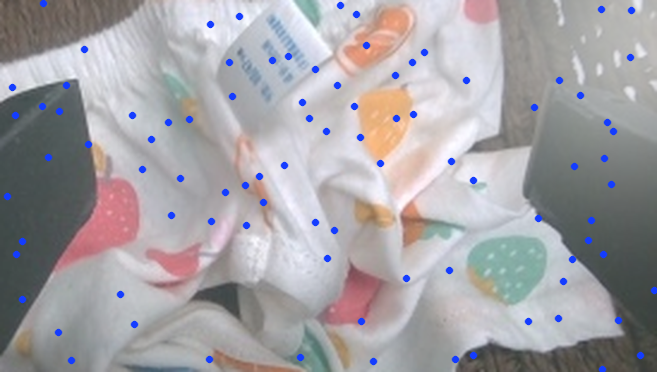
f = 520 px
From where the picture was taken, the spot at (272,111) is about 4.6 inches away.
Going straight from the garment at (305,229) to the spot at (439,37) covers 3.5 inches.
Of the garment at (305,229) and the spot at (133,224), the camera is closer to the garment at (305,229).
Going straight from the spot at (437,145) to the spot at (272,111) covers 2.6 inches.
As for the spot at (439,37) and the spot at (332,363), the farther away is the spot at (439,37).
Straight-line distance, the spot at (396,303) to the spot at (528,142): 3.2 inches.
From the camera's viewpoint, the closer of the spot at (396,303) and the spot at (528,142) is the spot at (396,303).
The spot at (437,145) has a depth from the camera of 6.5 inches.
